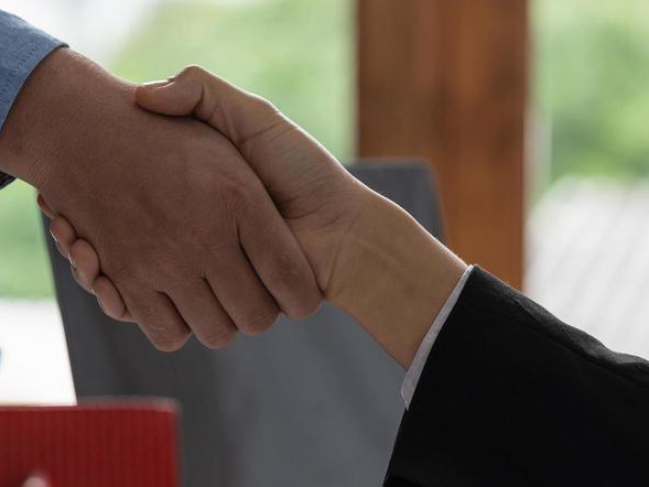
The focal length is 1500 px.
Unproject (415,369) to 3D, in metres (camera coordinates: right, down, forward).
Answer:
(0.06, 0.08, 0.91)

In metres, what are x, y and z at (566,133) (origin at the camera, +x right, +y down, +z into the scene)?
(0.40, -0.18, 2.54)

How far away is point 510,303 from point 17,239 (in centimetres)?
161

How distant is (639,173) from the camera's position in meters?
2.63

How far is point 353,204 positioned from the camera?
1.07 metres

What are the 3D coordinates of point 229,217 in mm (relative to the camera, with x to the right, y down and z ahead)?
(-70, -19, 1104)

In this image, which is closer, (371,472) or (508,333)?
(508,333)

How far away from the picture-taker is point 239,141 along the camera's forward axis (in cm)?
113

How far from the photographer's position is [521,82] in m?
2.45

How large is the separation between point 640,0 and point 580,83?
6.5 inches

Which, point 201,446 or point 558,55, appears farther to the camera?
point 558,55

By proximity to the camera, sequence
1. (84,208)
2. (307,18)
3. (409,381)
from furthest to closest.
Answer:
(307,18) → (84,208) → (409,381)

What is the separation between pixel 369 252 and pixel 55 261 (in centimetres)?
29

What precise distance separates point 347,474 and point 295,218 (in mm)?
276

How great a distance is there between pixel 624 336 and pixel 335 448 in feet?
4.88

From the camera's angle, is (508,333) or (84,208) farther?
(84,208)

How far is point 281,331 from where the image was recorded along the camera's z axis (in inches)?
50.2

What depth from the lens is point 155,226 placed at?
1.11 metres

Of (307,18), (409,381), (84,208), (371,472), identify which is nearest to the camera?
(409,381)

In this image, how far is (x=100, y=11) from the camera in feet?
8.15

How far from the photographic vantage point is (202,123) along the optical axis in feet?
3.67

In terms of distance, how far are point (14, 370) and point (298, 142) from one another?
4.57 ft

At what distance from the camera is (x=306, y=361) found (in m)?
1.28
